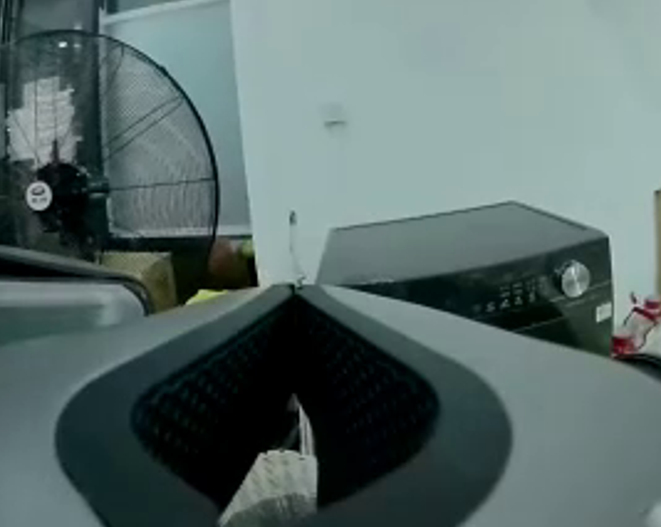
[request] Depth check: which is nearer the camera, pixel x=538, y=280 or pixel x=649, y=105?
[reply] pixel x=538, y=280
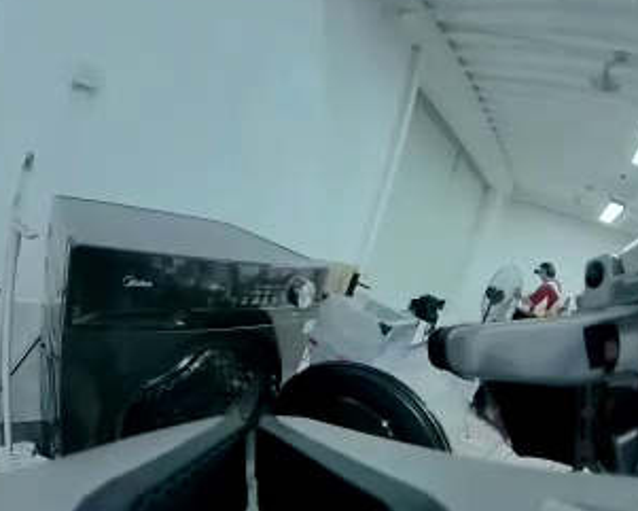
[request] Depth check: which is nearer the camera, pixel x=109, y=386 or pixel x=439, y=96?
[reply] pixel x=109, y=386
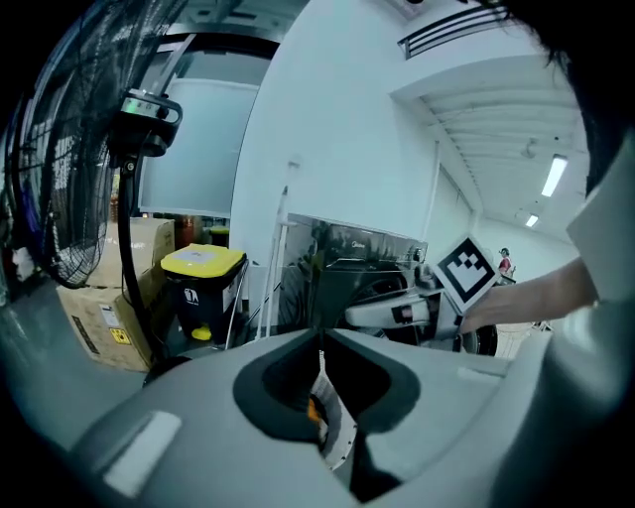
[request] Depth check: which is nearer the camera, pixel x=348, y=281 or pixel x=380, y=140?
[reply] pixel x=348, y=281
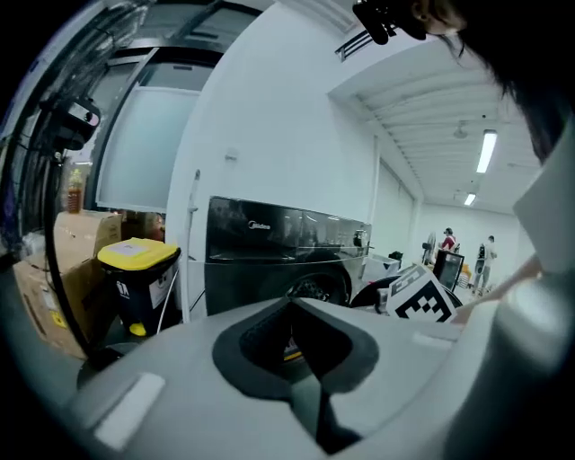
[request] Depth check: which is nearer the camera, pixel x=278, y=165 or pixel x=331, y=252?
[reply] pixel x=331, y=252
